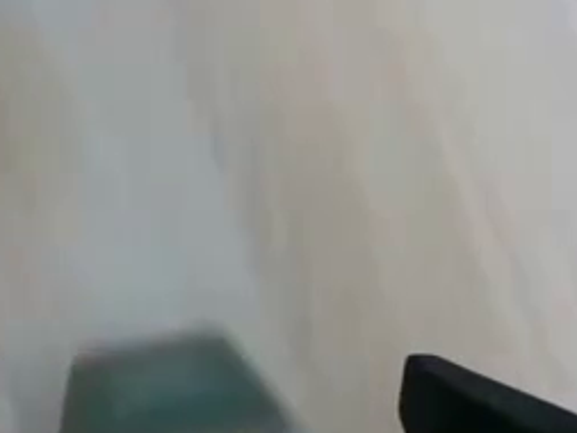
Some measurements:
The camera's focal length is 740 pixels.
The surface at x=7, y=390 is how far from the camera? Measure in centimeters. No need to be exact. The surface at x=7, y=390 sits about 32 cm away.
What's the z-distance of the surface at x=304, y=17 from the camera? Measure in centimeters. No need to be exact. Around 24 cm.
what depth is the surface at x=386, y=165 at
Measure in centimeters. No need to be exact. Close to 23 cm.
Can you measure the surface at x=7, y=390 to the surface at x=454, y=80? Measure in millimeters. About 230 mm apart.
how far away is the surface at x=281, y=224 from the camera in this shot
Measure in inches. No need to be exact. Maybe 8 in.
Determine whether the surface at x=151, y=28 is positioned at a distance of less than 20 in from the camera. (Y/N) Y
